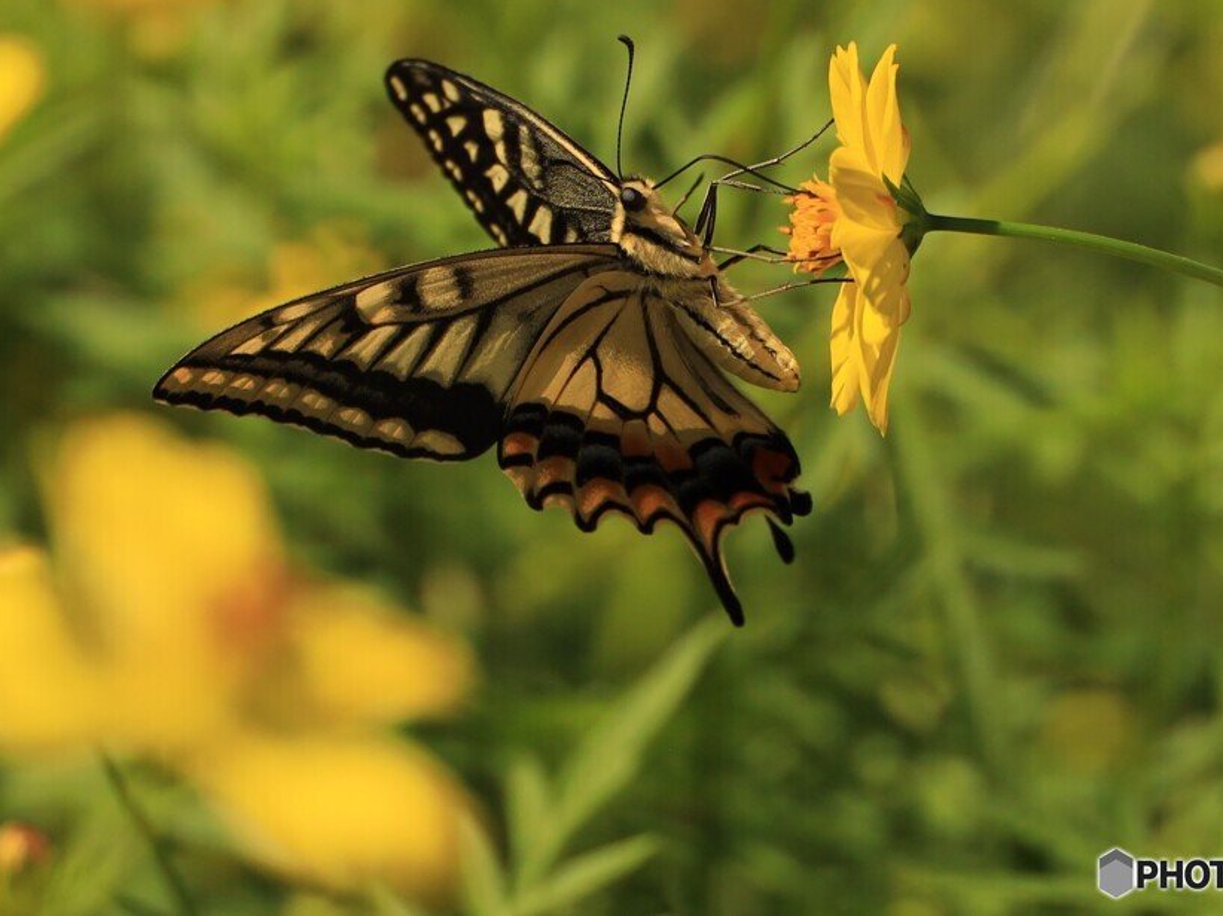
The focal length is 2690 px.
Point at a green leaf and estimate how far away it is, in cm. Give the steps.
Position in the image: (621, 742)
Edge pixels: (518, 879), (716, 617)
Size in the image = sqrt((716 - 518)^2 + (879 - 617)^2) = 328 px
Actual size ≈ 2.9 cm
Distance from the camera = focal length * actual size / size in the image = 2690 * 2.9 / 328 = 23.8 cm
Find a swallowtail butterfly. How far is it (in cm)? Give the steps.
Position in the image: (533, 342)
Edge pixels: (213, 338), (789, 443)
Size in the image = sqrt((789 - 213)^2 + (443 - 338)^2) = 585 px
Actual size ≈ 4.7 cm
Distance from the camera = focal length * actual size / size in the image = 2690 * 4.7 / 585 = 21.6 cm
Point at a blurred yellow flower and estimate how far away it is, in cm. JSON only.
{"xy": [207, 663], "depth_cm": 28.8}
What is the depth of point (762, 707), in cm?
26.3
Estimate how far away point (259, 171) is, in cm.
29.2
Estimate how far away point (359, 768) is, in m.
0.277
